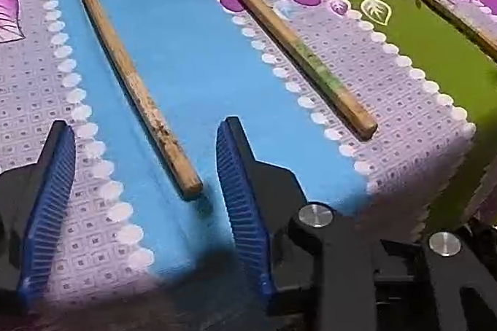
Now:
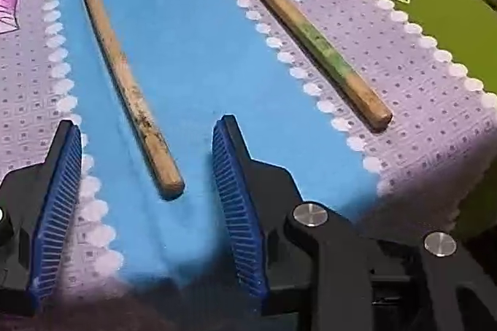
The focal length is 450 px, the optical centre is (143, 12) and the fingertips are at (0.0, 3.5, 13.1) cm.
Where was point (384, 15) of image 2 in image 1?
[365, 36]
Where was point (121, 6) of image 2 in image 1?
[124, 18]
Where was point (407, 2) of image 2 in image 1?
[385, 24]
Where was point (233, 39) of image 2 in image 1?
[232, 54]
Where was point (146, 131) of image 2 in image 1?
[164, 139]
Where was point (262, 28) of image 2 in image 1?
[257, 45]
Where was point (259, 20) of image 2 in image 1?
[254, 37]
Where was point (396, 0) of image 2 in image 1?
[375, 22]
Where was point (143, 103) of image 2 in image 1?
[158, 113]
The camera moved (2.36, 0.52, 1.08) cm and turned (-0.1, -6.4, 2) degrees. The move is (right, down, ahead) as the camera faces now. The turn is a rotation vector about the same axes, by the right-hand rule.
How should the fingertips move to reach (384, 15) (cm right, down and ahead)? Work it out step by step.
In image 1: (365, 36)
Lens distortion: large, but it mostly cancels out here
With the camera's turn undone = (365, 36) rotated by (0.1, 6.4, -2) degrees = (432, 28)
Disparity in x = 432 − 384 = 48 px
Pixels from centre = 432 − 143 = 289 px
Depth = (focal length × move right − pixels from centre × move ahead) ÷ disparity = (450 × 2.36 − 289 × 1.08) ÷ 48 = (1062 − 312.12) ÷ 48 = 749.88 ÷ 48 = 15.6 cm
Right of the camera ≈ 9.3 cm
Down from the camera ≈ 0.1 cm
From the fingertips = (right, down, depth) − fingertips = (9.3, 0.1, 15.6) − (0.0, 3.5, 13.1) = (9.3, -3.4, 2.5) cm
Between the fingers? no
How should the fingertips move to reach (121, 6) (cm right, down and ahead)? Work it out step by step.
In image 1: (124, 18)
Lens distortion: small
With the camera's turn undone = (124, 18) rotated by (0.1, 6.4, -2) degrees = (175, 17)
Disparity in x = 175 − 121 = 54 px
Pixels from centre = 175 − 143 = 32 px
Depth = (focal length × move right − pixels from centre × move ahead) ÷ disparity = (450 × 2.36 − 32 × 1.08) ÷ 54 = (1062 − 34.56) ÷ 54 = 1027.44 ÷ 54 = 19.0 cm
Right of the camera = (x − centre x) × depth ÷ focal length = (121 − 143) × 19.0 ÷ 450 = -0.9 cm
Down from the camera = (y − centre y) × depth ÷ focal length = (6 − 12) × 19.0 ÷ 450 = -0.3 cm
From the fingertips = (right, down, depth) − fingertips = (-0.9, -0.3, 19.0) − (0.0, 3.5, 13.1) = (-0.9, -3.8, 5.9) cm
Between the fingers? no
